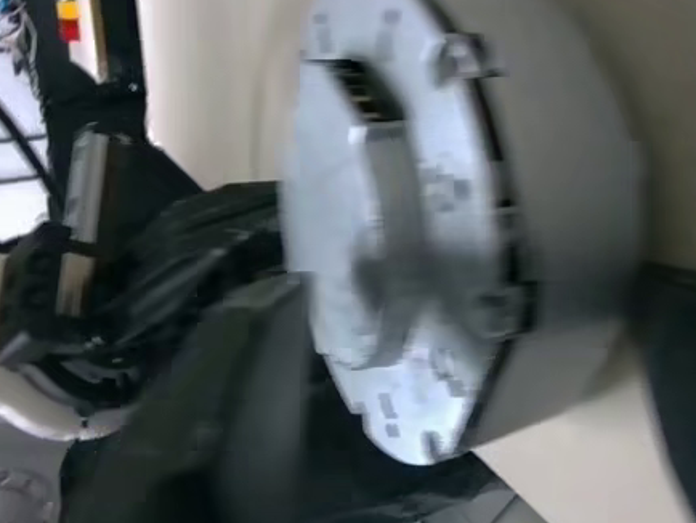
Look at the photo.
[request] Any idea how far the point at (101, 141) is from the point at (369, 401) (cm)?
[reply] Approximately 13 centimetres.
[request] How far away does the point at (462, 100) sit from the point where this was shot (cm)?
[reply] I'd estimate 8 centimetres.
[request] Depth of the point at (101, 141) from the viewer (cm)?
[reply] It's roughly 20 centimetres from the lens.
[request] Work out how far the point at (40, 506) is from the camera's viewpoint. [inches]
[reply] Approximately 11 inches.
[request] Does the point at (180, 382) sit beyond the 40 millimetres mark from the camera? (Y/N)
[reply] Y
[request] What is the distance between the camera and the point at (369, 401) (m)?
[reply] Roughly 0.13 metres from the viewpoint.
